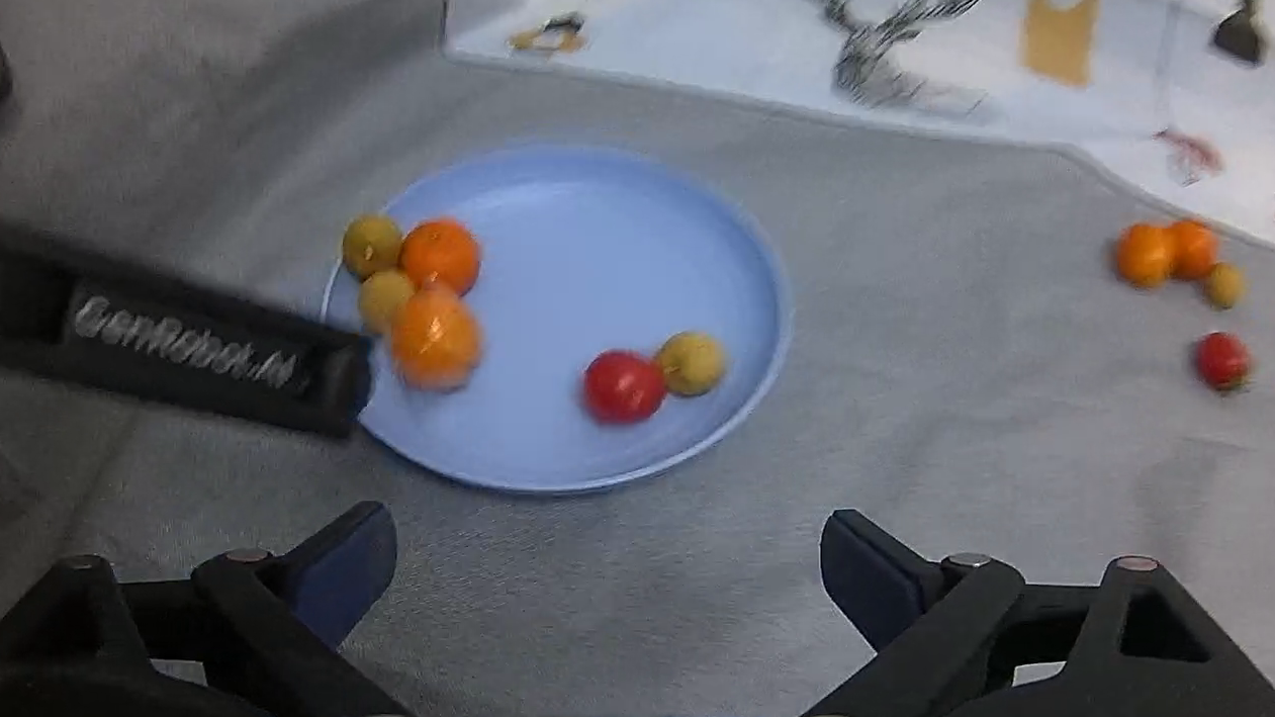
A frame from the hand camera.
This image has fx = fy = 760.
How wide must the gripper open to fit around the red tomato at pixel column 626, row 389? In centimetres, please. 3.1 centimetres.
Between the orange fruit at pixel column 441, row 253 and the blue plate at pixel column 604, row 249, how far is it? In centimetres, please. 7.8 centimetres.
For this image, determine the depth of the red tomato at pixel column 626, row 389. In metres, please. 0.283 metres.
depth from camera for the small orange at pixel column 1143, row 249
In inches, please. 13.7 inches.
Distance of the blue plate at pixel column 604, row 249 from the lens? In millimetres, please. 358 millimetres.
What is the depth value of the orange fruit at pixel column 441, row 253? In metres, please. 0.326 metres.
